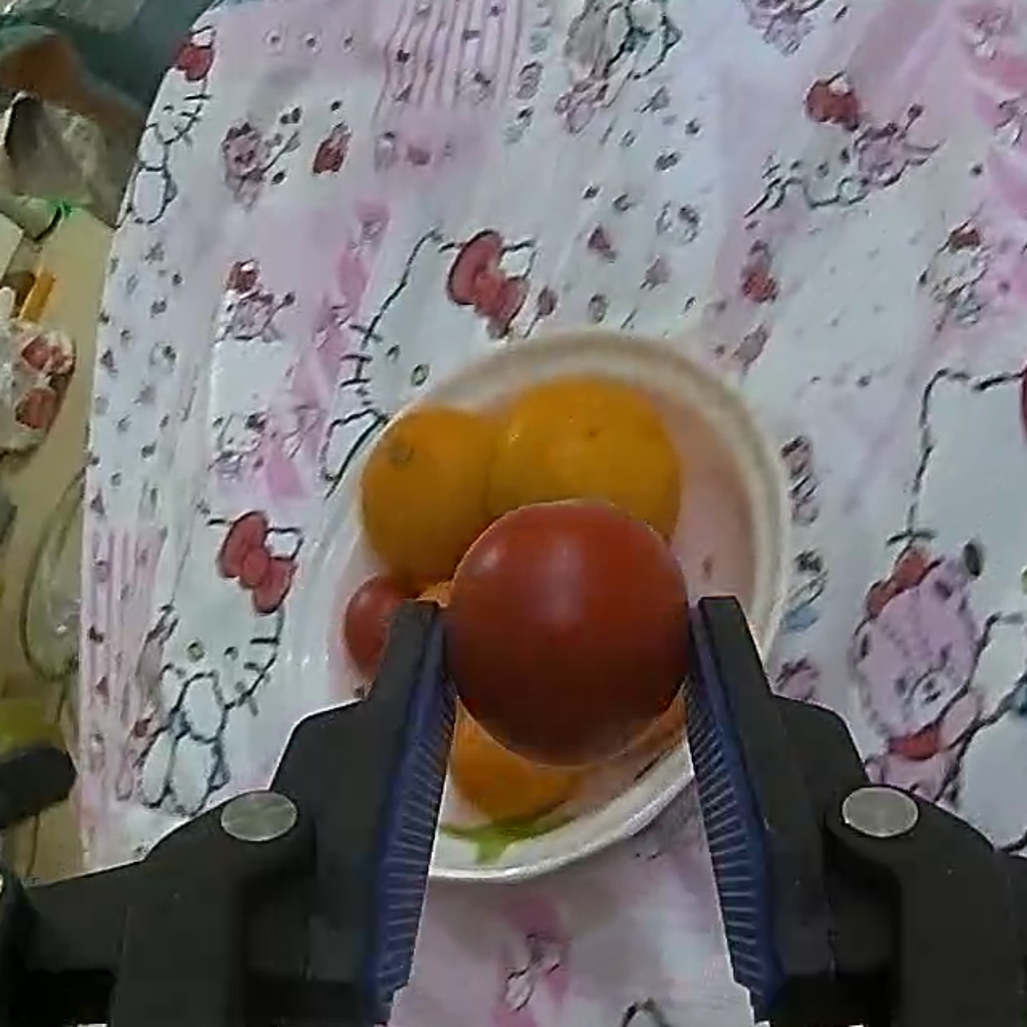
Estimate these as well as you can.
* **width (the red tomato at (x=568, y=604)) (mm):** 28
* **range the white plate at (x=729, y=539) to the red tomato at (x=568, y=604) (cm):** 20.0
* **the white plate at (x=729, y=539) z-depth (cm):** 30.3
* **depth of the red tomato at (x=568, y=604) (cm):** 11.1
